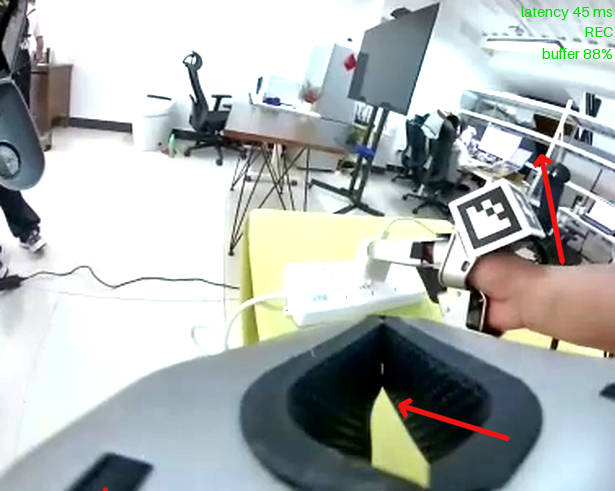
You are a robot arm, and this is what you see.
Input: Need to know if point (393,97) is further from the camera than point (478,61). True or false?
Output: false
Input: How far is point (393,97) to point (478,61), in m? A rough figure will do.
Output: around 3.5 m
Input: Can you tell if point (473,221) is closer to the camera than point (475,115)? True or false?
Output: true
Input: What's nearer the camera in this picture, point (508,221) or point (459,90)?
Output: point (508,221)
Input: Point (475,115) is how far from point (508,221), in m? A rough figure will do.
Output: around 4.4 m
